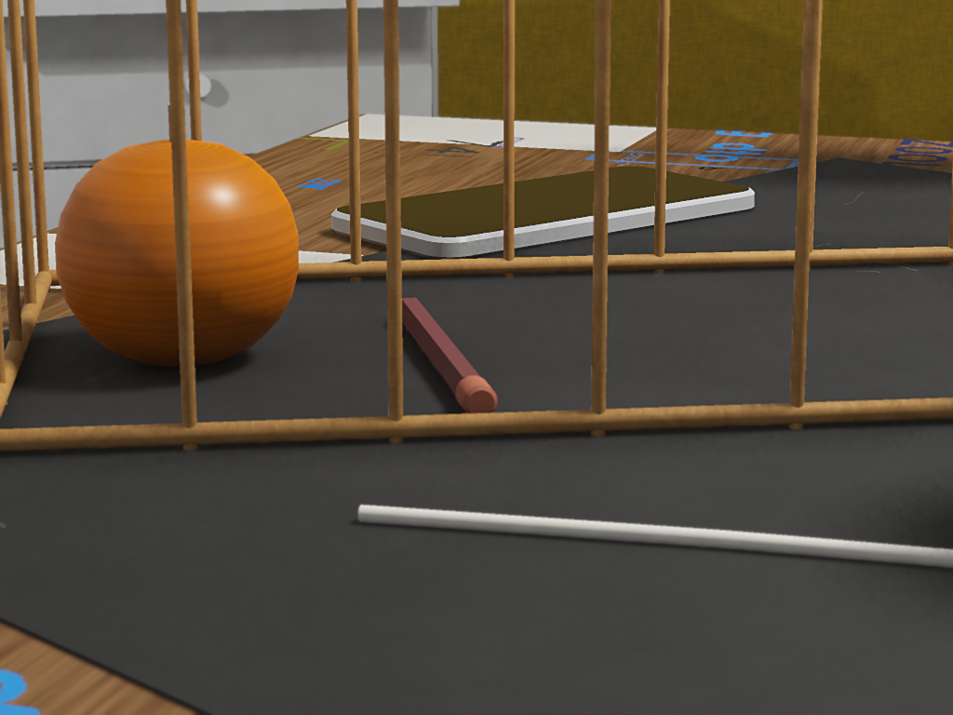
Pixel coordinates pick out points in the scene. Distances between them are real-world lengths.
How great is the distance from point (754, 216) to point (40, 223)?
0.897ft

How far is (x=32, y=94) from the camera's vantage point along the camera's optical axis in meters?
0.674

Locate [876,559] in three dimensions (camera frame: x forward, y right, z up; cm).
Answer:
(44.3, 8.3, -4.2)

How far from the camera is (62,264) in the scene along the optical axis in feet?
1.901

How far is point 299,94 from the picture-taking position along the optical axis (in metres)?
2.335

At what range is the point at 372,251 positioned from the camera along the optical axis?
0.751 m

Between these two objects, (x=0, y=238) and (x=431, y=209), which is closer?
(x=431, y=209)

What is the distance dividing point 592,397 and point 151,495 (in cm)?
11.3

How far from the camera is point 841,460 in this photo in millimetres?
511

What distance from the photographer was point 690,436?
0.531 meters

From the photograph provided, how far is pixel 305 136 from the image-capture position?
3.296 ft

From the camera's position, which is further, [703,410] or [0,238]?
[0,238]

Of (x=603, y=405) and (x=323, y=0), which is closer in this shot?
(x=603, y=405)

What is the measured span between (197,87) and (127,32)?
1643mm

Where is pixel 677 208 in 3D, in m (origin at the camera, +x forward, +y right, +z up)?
(0.789, 0.074, 0.055)

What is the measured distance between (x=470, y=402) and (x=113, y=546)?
120mm

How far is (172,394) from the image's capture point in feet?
1.868

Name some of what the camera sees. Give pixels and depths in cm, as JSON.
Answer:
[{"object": "pencil", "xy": [448, 359], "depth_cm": 57.1}]
